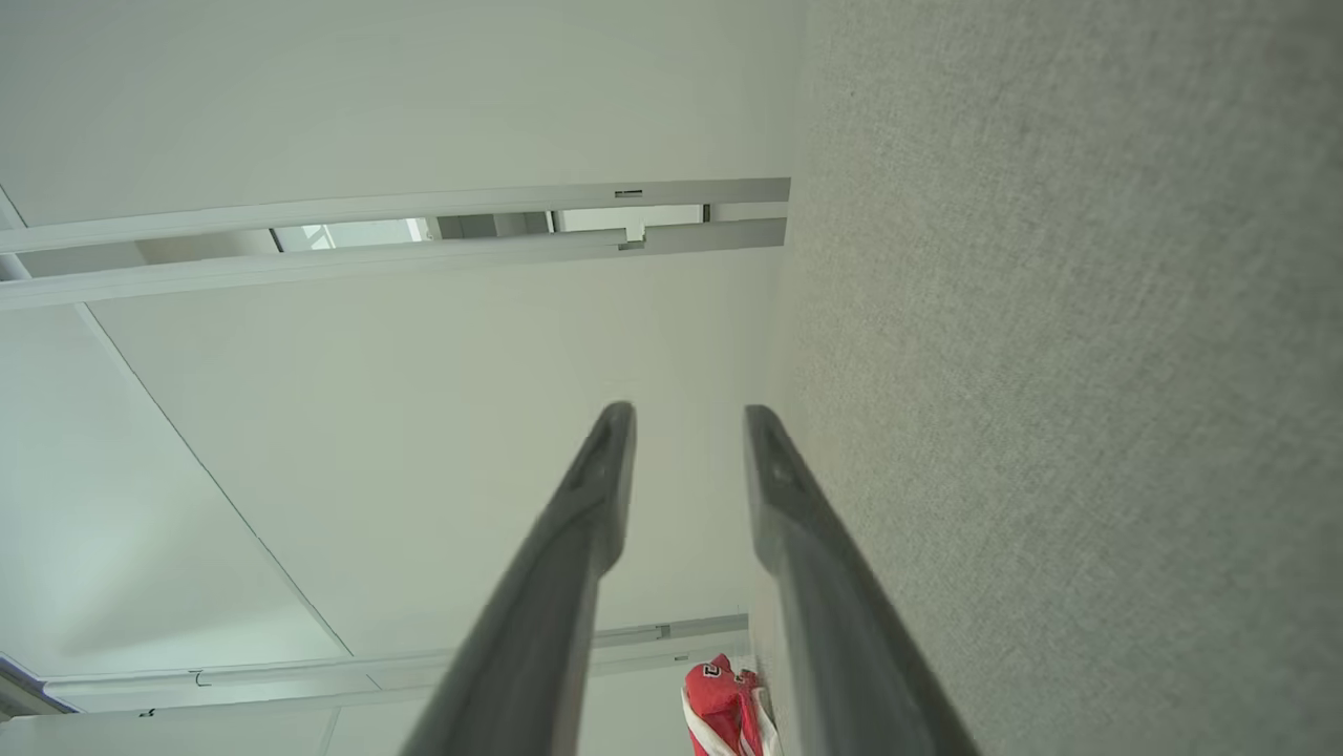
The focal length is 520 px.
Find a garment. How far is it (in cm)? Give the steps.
Location: (729, 726)
Edges: (687, 722), (760, 702)
Size in pixels = √((760 − 687)² + (722 − 702)²) = 76 px
True size ≈ 8.6 cm
Depth = focal length × true size ÷ size in pixels = 520 × 8.6 ÷ 76 = 58.8 cm
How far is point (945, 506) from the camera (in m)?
0.201
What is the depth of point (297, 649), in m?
1.202
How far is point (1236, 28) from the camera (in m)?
0.094
